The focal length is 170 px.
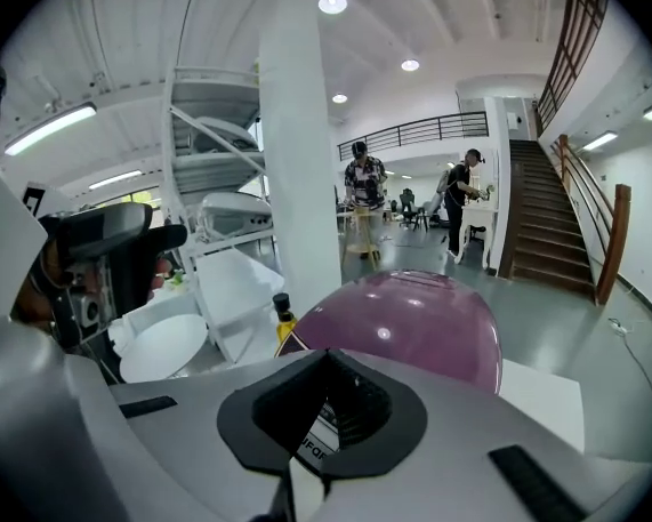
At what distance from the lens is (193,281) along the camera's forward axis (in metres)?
0.676

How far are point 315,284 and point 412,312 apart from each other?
723 mm

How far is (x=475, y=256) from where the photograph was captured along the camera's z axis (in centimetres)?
218.0

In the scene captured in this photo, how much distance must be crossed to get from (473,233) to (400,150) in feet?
14.559

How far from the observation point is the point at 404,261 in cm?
245.3

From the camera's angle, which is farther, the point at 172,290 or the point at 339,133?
the point at 339,133

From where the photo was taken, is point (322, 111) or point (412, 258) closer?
point (322, 111)

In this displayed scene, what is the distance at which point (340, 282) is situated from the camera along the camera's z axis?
3.168 feet

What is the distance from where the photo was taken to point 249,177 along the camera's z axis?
1272mm

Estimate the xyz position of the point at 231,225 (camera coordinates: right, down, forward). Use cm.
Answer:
(-47.5, -17.9, 79.6)

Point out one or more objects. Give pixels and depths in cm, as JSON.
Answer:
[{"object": "purple lid", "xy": [411, 319], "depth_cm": 17.8}]

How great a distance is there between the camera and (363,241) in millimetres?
2254

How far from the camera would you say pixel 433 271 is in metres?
1.994

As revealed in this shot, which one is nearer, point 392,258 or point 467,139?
point 392,258

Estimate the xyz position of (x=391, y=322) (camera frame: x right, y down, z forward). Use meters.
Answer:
(0.074, 0.070, 0.181)

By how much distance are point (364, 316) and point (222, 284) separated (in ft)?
4.593

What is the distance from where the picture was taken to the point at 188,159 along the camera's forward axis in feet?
1.917

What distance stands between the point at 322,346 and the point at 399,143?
730.5cm
